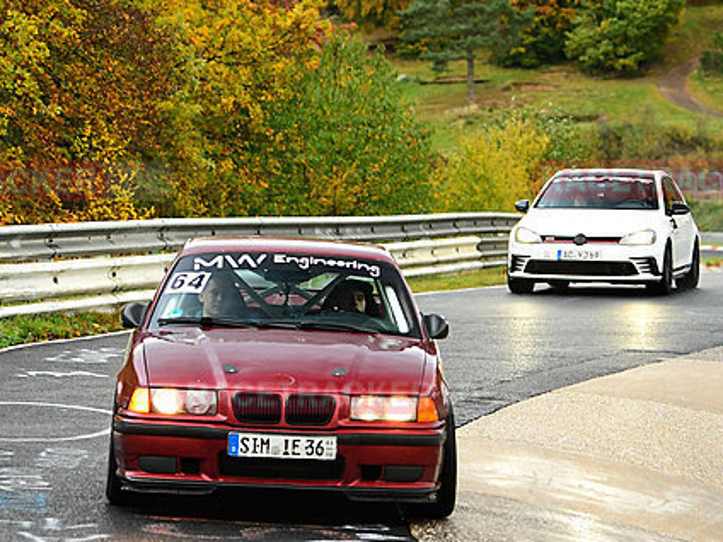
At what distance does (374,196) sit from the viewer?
172 ft

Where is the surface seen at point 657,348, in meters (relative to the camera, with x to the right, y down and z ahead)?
(2.75, 0.72, 16.16)

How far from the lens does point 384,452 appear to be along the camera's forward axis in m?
8.01

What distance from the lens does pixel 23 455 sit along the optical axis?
978cm

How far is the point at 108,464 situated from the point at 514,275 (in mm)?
14440

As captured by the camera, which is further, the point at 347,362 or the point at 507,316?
the point at 507,316

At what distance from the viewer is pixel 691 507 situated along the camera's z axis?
9.47 meters

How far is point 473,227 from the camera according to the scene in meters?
30.1

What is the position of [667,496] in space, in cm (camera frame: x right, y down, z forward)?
(169, 125, 964)

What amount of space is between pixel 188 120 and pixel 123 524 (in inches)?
1425

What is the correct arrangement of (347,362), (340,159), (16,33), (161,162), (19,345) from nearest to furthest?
(347,362) < (19,345) < (16,33) < (161,162) < (340,159)

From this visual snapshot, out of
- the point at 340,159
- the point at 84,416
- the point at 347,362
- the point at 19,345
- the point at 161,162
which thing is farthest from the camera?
the point at 340,159

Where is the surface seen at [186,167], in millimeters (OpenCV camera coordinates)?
(-4369, -2579, 43251)

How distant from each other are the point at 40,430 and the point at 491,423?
2.95m

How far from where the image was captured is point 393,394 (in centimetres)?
811

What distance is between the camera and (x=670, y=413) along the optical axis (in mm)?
12232

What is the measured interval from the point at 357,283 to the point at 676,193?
15544mm

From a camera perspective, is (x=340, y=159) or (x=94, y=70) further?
(x=340, y=159)

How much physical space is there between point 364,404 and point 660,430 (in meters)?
4.04

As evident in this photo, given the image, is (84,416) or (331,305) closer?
(331,305)

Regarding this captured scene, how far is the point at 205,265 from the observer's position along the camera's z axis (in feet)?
31.0

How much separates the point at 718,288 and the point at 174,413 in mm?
17501

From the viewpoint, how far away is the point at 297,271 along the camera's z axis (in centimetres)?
939
